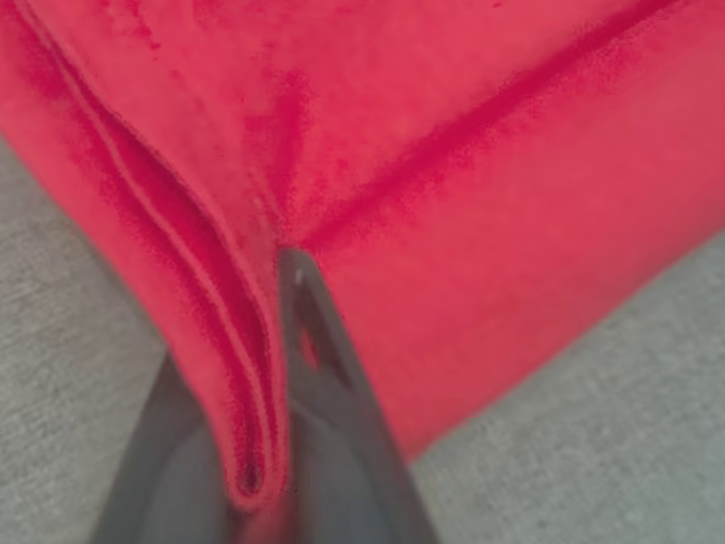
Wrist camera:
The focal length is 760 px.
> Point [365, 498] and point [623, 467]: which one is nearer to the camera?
Point [365, 498].
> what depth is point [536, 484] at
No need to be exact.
About 5 in.
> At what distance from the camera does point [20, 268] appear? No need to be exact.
About 5 in.
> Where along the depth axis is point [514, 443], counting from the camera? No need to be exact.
About 5 in.
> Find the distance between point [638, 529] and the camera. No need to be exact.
About 5 in.
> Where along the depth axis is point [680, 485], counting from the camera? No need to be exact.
About 5 in.
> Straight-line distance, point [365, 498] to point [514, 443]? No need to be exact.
About 2 in.
